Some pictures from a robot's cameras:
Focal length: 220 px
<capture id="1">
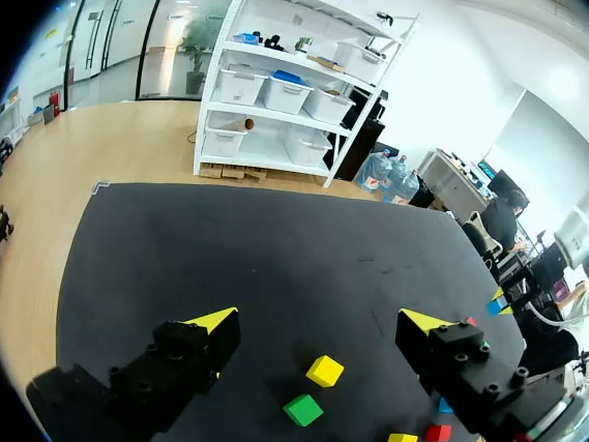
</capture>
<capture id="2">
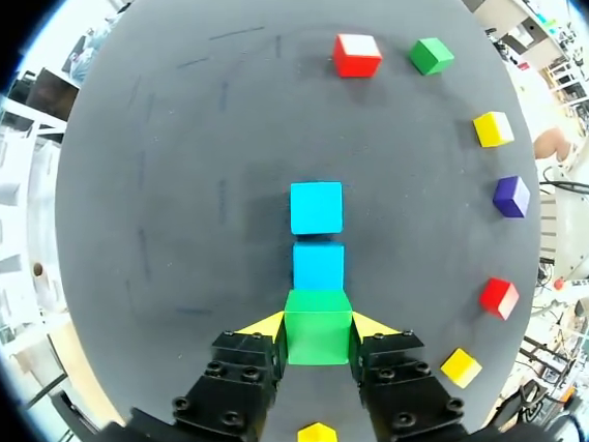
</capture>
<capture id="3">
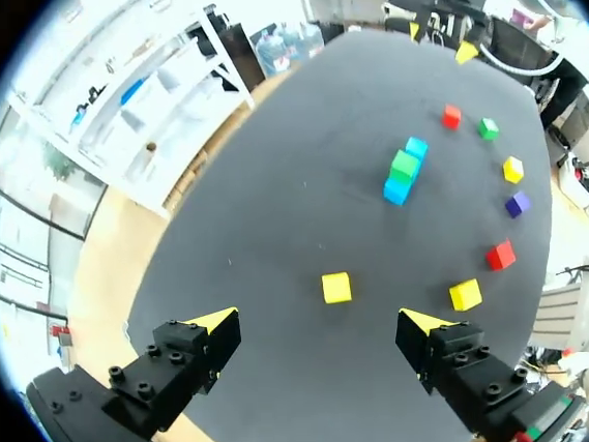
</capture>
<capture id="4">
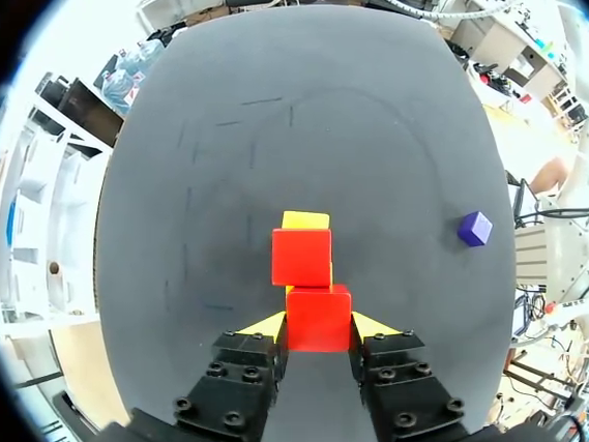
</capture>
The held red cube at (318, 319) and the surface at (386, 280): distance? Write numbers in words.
fifteen centimetres
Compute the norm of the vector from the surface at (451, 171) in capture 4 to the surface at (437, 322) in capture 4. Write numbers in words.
twenty centimetres
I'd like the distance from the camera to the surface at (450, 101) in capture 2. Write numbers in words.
fifteen centimetres
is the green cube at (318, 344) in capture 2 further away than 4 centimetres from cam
yes
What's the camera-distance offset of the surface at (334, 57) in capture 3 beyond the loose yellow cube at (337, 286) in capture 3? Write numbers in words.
twenty-four centimetres
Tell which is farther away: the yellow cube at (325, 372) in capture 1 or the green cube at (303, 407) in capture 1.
the yellow cube
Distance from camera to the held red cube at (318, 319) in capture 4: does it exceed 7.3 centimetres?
yes
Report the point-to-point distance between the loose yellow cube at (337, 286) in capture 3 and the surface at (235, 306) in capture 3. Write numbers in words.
sixteen centimetres
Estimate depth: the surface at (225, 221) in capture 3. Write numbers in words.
thirty-six centimetres
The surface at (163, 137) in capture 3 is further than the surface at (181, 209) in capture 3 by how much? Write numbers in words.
one hundred eleven centimetres
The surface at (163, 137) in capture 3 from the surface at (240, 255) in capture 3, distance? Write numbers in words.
one hundred seventy-six centimetres
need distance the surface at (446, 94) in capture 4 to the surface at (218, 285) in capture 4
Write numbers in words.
forty-five centimetres
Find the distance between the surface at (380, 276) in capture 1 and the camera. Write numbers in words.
thirty-nine centimetres
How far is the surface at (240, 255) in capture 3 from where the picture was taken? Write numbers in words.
thirty-three centimetres
